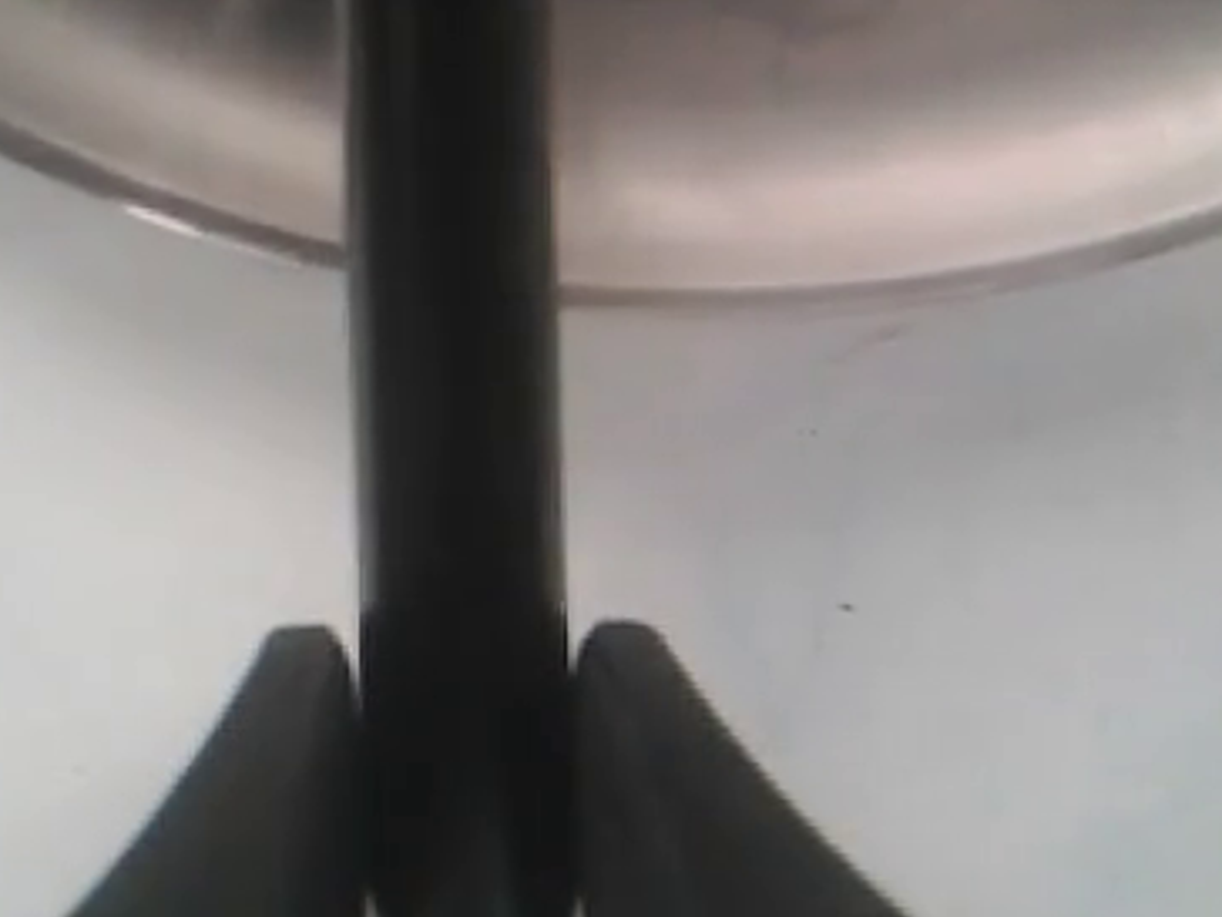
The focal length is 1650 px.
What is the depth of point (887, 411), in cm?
17.3
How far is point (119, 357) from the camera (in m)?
0.168
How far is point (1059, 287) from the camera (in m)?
0.167
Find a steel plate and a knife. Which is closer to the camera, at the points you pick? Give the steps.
Steel plate: pixel (867, 5), depth ≈ 15.4 cm
Knife: pixel (454, 240), depth ≈ 11.2 cm
Depths: 11.2 < 15.4
Answer: knife
